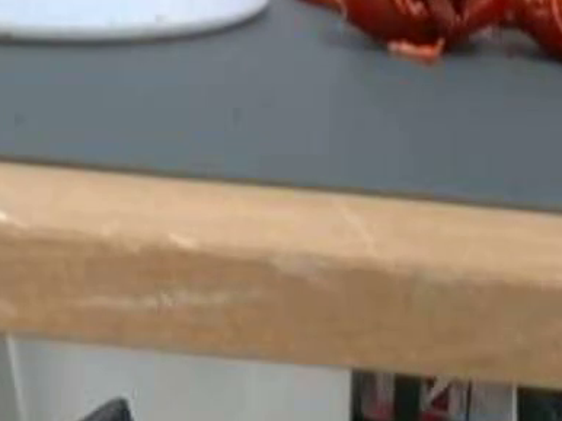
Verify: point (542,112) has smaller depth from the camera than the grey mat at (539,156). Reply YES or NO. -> NO
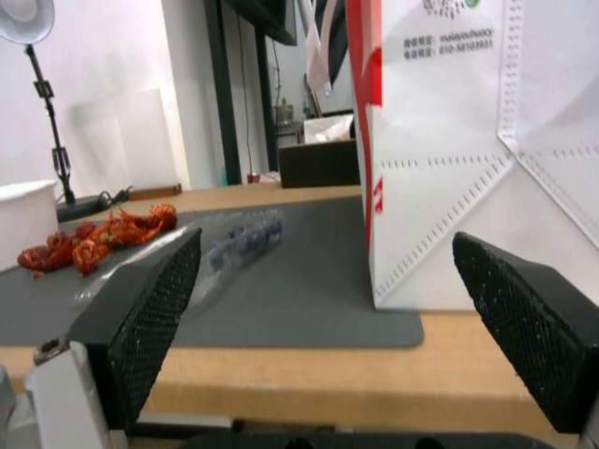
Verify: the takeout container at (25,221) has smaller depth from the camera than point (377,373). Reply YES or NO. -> NO
